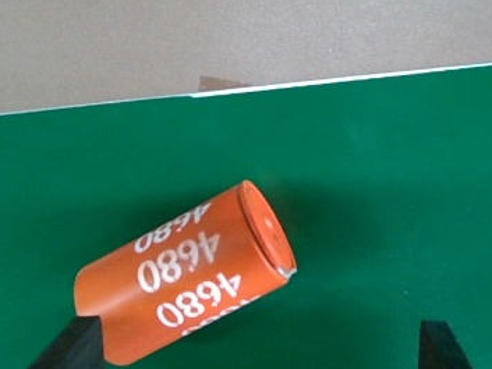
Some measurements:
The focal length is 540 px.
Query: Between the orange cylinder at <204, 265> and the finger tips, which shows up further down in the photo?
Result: the finger tips
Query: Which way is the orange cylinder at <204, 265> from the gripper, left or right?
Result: left
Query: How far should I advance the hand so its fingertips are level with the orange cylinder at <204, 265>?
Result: ~2.6 centimeters
